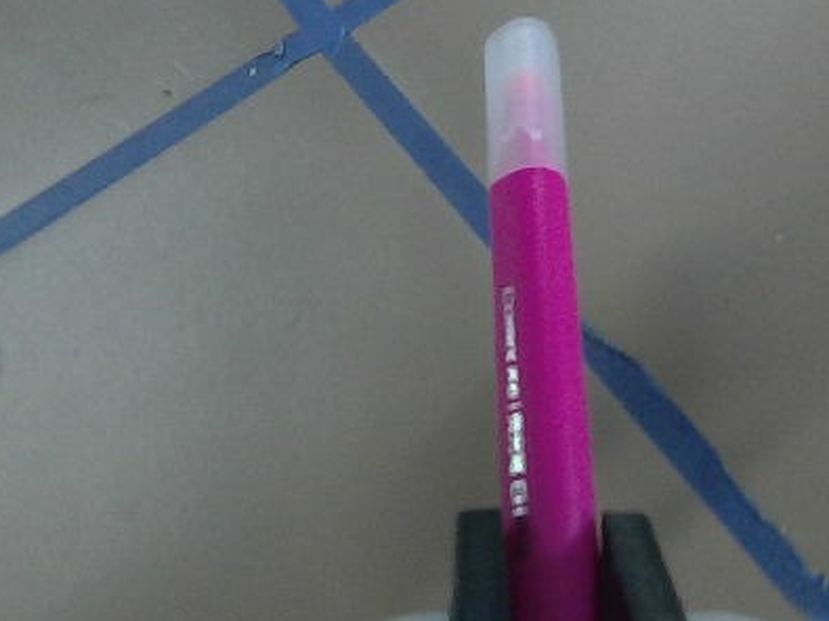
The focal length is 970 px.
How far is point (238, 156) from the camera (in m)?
0.261
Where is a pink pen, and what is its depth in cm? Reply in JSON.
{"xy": [548, 500], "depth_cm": 15.0}
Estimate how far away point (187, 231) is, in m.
0.252
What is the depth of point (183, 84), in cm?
27.2
